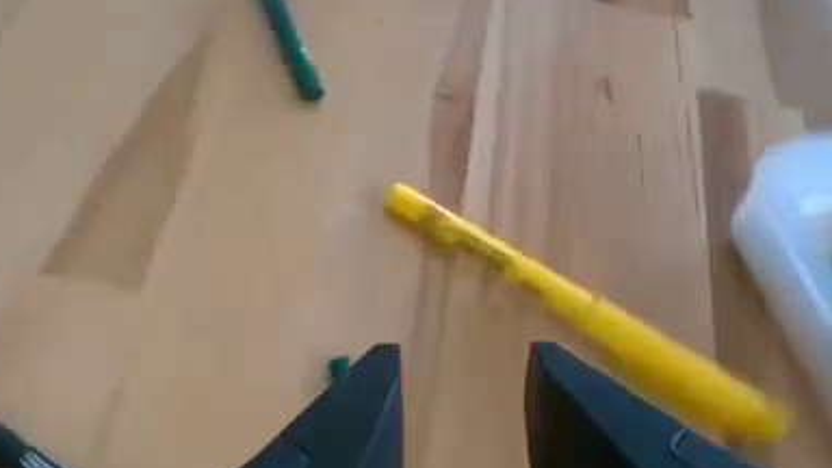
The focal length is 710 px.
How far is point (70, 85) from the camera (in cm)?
24.8
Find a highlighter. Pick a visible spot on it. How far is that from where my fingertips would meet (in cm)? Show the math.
Where the fingertips would meet: pixel (463, 368), depth ≈ 10.9 cm
Highlighter: pixel (579, 310), depth ≈ 21.5 cm
Ahead = object depth − fingertip depth = 21.5 − 10.9 = 10.6 cm
Right of the fingertips ≈ 4.6 cm
Down from the fingertips ≈ 0.1 cm
Straight-line distance = √(ahead² + right² + down²) = √(10.6² + 4.6² + 0.1²) = 11.6 cm
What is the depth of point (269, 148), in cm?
24.3
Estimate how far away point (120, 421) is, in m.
0.19
